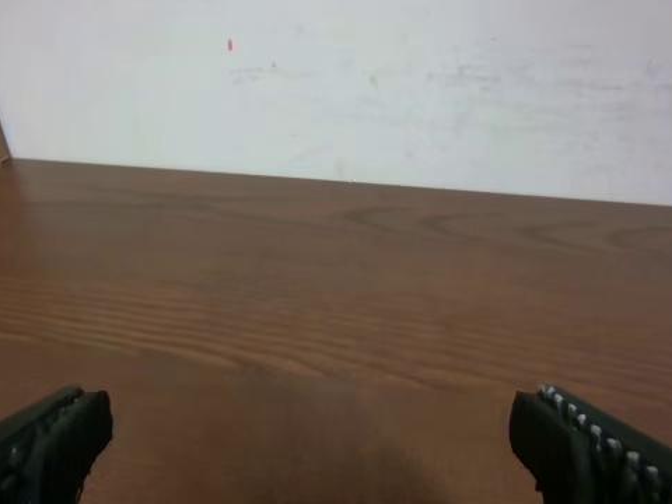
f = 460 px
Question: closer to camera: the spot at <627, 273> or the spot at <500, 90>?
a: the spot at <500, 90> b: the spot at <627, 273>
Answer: b

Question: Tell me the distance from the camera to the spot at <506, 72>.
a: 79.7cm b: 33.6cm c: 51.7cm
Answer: c

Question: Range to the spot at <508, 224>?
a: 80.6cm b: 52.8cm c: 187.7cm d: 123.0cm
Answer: b

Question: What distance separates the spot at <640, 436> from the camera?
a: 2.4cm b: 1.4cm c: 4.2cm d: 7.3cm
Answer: d

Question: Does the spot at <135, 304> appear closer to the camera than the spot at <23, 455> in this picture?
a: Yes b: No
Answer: b

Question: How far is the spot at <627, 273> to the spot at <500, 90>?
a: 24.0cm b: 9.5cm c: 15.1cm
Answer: a

